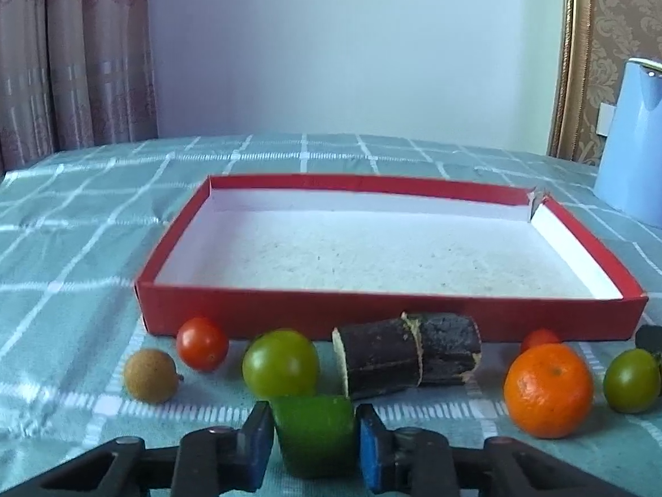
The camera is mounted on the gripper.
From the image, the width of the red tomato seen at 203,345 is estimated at 27mm.
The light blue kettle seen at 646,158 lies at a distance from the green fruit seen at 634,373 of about 464mm.
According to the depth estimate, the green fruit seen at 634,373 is 163mm from the camera.
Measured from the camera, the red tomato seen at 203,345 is 199mm away.
